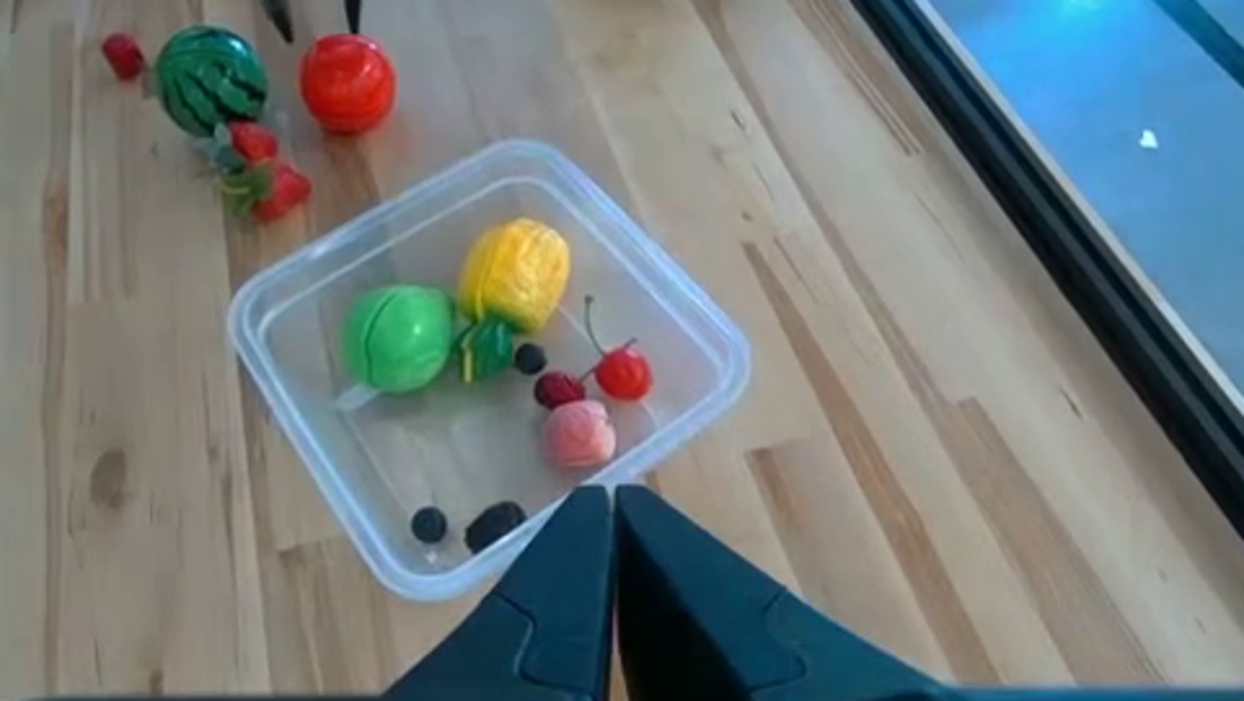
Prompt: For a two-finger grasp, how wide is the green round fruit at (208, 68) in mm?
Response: About 55mm.

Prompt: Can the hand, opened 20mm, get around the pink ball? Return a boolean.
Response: False

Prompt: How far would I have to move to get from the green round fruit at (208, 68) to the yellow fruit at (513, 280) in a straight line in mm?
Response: About 214mm.

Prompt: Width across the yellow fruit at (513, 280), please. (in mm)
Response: About 49mm.

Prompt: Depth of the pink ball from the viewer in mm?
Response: About 375mm.

